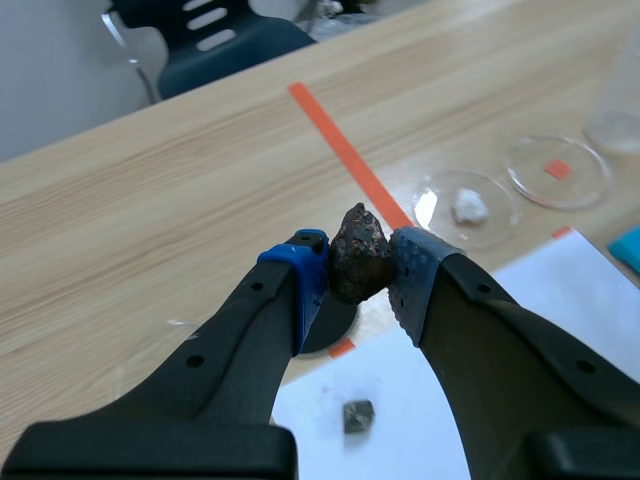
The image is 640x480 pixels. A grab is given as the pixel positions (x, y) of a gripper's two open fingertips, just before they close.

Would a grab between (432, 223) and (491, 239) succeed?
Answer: No

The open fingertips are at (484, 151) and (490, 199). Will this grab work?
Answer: No

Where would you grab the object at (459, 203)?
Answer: [[442, 200], [498, 218]]

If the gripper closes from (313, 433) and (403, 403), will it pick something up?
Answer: Yes

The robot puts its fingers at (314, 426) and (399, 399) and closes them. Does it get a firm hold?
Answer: Yes

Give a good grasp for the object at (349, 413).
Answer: [[350, 389], [367, 448]]

